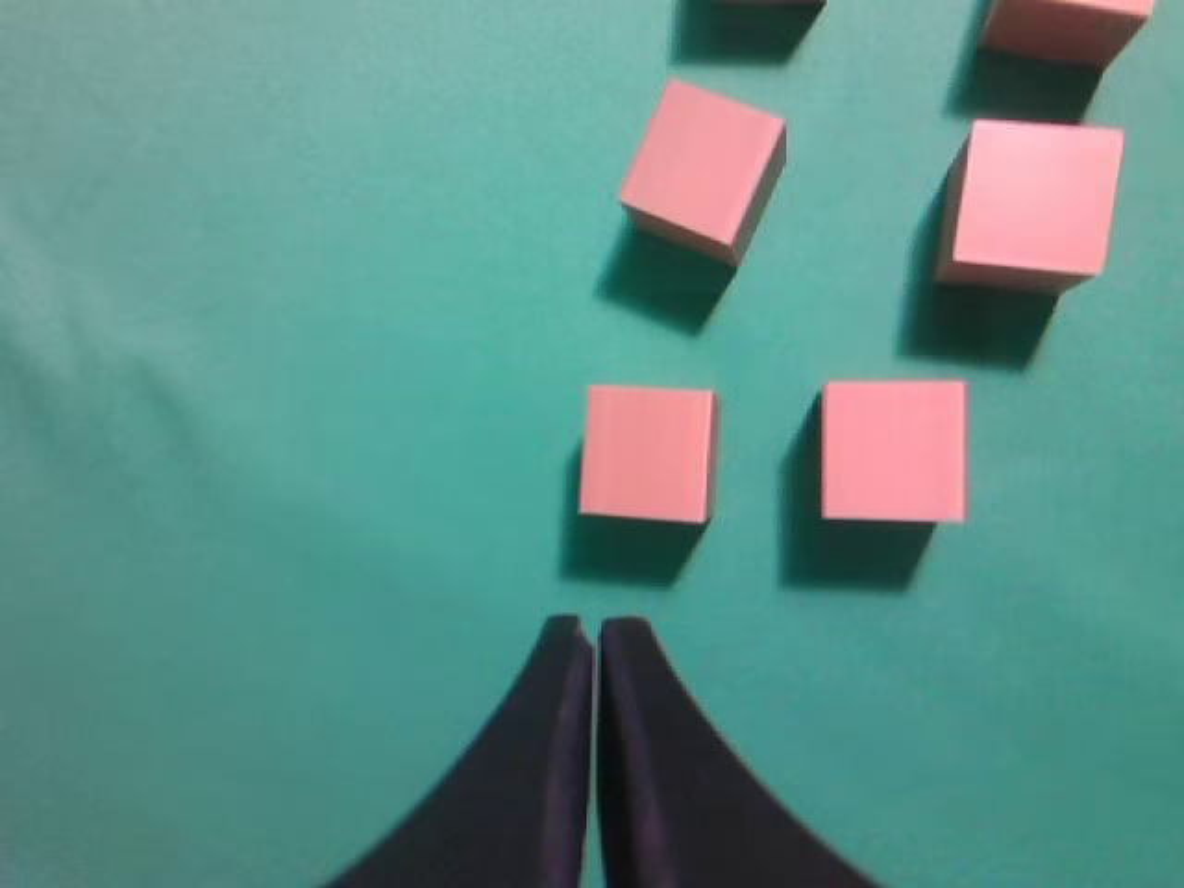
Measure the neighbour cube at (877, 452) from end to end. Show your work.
Real size: about 2.8 cm
Edges: (824, 452), (964, 452)
Size in pixels = 964 - 824 = 140 px
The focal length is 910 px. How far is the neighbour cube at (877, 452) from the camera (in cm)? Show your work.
Depth = focal length * real size / size in pixels = 910 * 2.8 / 140 = 18.2 cm
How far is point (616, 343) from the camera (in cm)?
23.7
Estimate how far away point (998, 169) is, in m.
0.193
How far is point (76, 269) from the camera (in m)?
0.266
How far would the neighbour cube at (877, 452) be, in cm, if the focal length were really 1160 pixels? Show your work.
Depth = focal length * real size / size in pixels = 1160 * 2.8 / 140 = 23.2 cm
